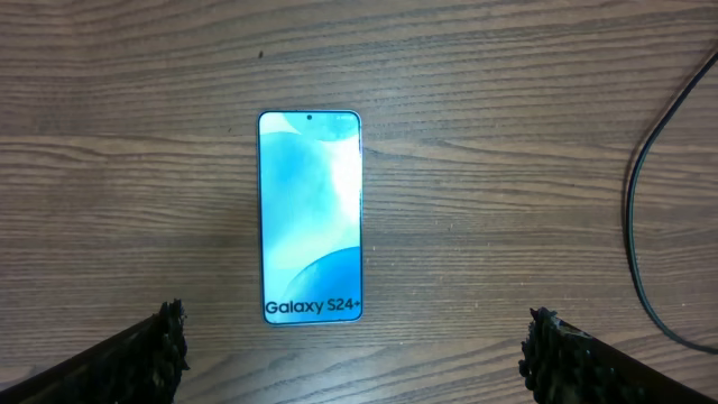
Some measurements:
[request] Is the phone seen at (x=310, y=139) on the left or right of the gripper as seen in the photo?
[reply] Left.
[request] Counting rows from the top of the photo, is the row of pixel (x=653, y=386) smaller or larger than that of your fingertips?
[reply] Larger.
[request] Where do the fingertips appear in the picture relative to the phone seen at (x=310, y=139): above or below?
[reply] Below.
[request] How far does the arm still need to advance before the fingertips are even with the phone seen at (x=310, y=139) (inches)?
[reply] 7.4 inches.
